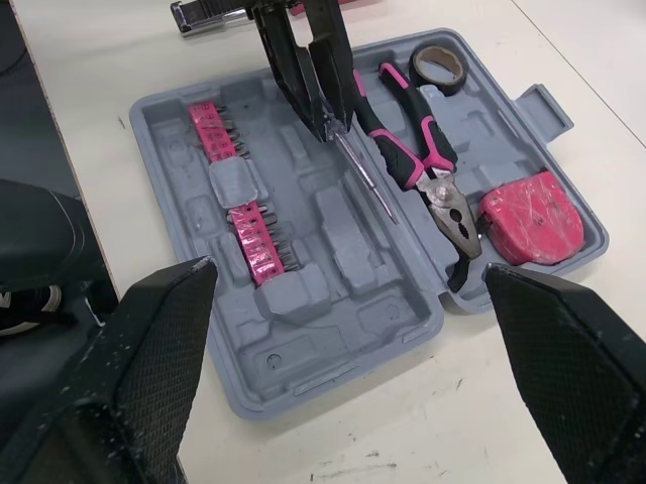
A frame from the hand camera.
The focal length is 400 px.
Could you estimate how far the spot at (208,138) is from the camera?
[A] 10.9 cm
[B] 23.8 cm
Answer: [B] 23.8 cm
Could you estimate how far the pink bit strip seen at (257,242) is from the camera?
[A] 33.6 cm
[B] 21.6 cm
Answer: [B] 21.6 cm
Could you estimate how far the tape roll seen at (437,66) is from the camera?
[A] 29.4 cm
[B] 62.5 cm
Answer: [A] 29.4 cm
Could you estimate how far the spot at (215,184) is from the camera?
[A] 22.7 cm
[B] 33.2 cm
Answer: [A] 22.7 cm
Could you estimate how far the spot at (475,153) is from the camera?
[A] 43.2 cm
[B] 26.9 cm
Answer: [B] 26.9 cm
